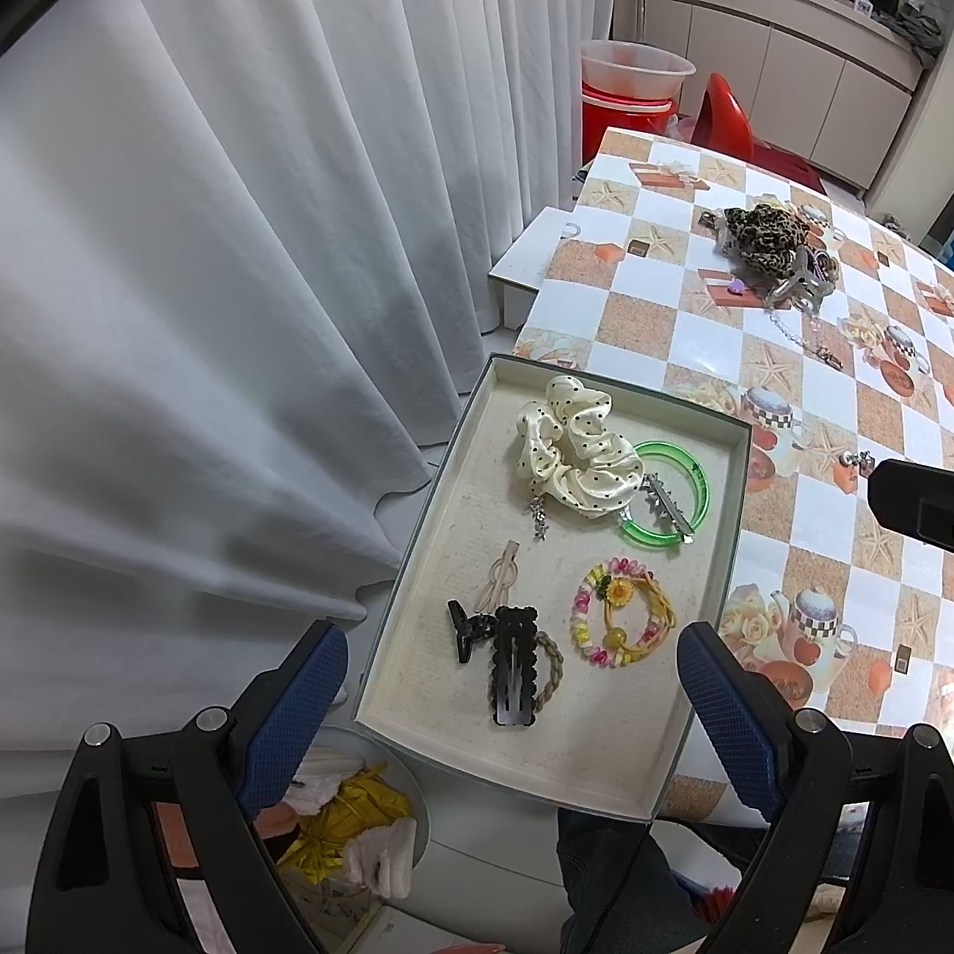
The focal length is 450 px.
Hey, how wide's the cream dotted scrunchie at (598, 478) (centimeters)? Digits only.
6.4
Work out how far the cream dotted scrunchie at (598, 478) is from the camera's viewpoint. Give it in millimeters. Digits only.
304
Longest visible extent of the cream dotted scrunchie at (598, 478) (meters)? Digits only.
0.093
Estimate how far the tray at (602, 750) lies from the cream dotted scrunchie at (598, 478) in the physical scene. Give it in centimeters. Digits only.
18.9
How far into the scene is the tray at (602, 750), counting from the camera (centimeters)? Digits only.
27.6
